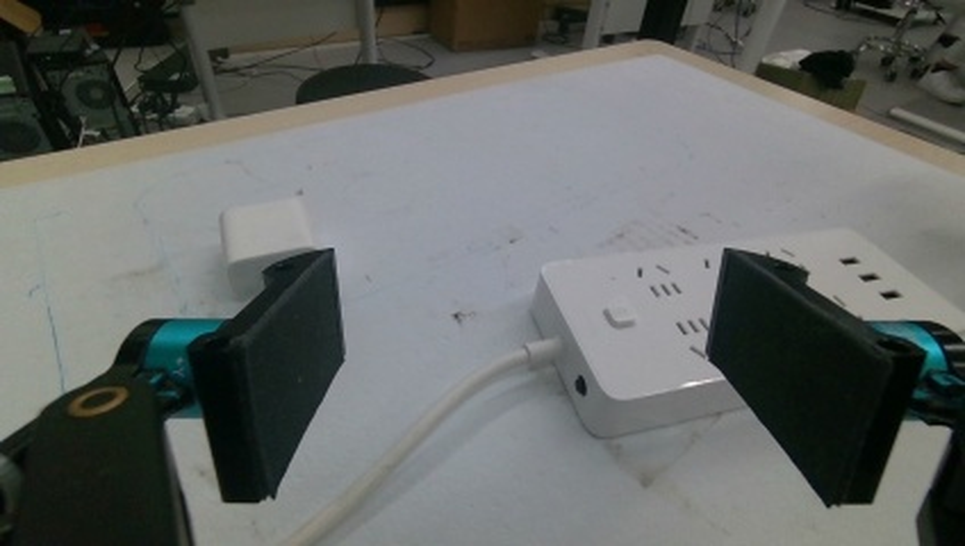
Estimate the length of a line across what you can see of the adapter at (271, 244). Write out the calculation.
Actual size ≈ 4.3 cm
Endpoints: (226, 256), (312, 235)
Size in pixels = sqrt((312 - 226)^2 + (256 - 235)^2) = 89 px
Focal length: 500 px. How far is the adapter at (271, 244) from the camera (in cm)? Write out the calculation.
Distance from the camera = focal length * actual size / size in pixels = 500 * 4.3 / 89 = 24.2 cm
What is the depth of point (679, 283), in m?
0.256
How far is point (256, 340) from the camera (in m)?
0.068
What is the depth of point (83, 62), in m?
1.247
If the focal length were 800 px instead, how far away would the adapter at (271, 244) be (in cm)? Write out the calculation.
Distance from the camera = focal length * actual size / size in pixels = 800 * 4.3 / 89 = 38.7 cm
